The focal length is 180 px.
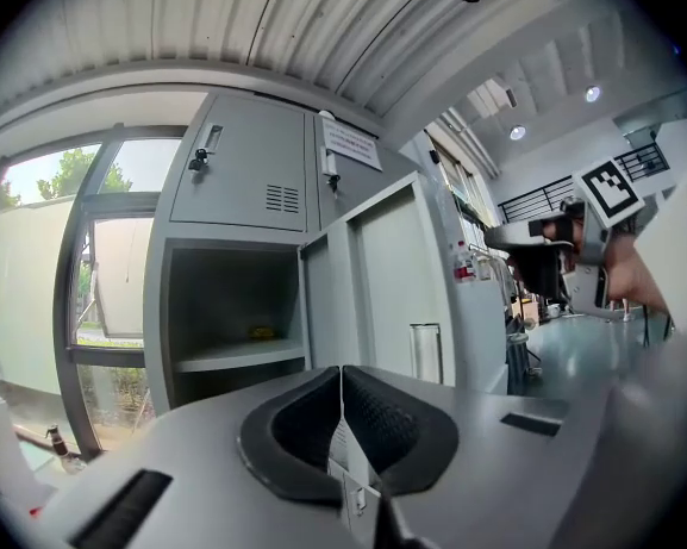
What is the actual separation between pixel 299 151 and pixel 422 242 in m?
0.404

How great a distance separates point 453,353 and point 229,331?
675mm

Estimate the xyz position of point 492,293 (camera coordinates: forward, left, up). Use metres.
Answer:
(0.785, -0.776, -0.094)

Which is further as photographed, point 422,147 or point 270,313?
point 422,147

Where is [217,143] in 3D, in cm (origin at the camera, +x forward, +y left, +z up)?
(29.3, 27.5, 29.4)

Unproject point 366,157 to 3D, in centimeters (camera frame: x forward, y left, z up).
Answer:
(53.0, -7.7, 38.3)

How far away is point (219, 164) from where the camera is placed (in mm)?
290

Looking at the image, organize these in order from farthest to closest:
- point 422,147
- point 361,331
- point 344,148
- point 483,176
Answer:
point 483,176 > point 422,147 > point 344,148 > point 361,331

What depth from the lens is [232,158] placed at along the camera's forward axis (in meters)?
0.307

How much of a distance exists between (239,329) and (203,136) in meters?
0.603

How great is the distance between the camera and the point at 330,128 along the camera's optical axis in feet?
1.564

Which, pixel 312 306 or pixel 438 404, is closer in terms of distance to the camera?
pixel 438 404

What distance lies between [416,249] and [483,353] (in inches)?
31.51

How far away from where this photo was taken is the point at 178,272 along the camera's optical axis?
0.289 metres

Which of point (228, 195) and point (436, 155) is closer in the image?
point (228, 195)

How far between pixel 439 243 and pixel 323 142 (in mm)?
474

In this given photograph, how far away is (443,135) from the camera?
335.5cm

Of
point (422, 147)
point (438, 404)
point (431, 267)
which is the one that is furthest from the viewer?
point (422, 147)

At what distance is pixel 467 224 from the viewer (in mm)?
3049

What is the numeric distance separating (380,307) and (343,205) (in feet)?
1.004

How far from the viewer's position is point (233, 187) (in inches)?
11.80

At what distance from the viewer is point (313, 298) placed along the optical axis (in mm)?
323

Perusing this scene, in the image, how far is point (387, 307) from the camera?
0.212 m
